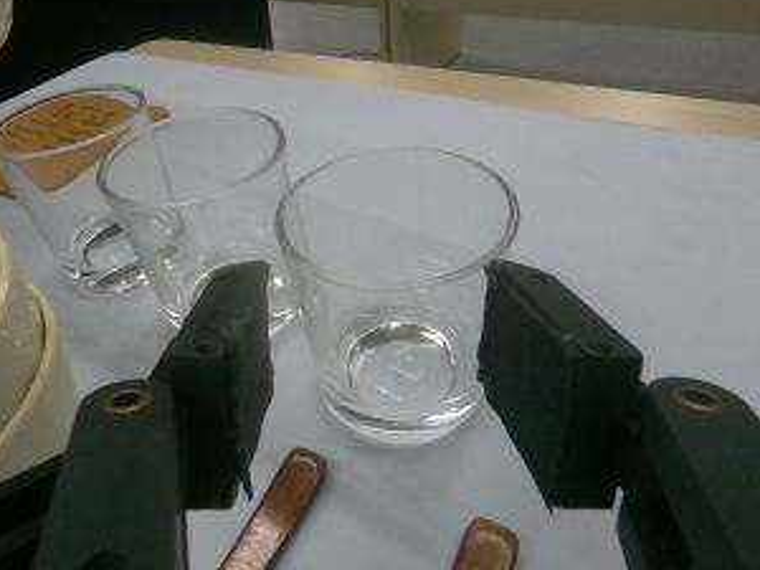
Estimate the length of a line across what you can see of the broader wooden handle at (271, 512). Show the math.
Physical size ≈ 1.3 cm
Endpoints: (260, 505), (294, 526)
Size in the image = sqrt((294 - 260)^2 + (526 - 505)^2) = 40 px
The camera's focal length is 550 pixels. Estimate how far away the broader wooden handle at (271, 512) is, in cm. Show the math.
Distance from the camera = focal length * physical size / size in the image = 550 * 1.3 / 40 = 17.9 cm
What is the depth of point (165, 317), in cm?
26.7
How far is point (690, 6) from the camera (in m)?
1.32
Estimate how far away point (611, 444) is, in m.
0.07
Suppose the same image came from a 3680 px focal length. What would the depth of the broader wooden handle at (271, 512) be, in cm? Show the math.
Distance from the camera = focal length * physical size / size in the image = 3680 * 1.3 / 40 = 119.6 cm
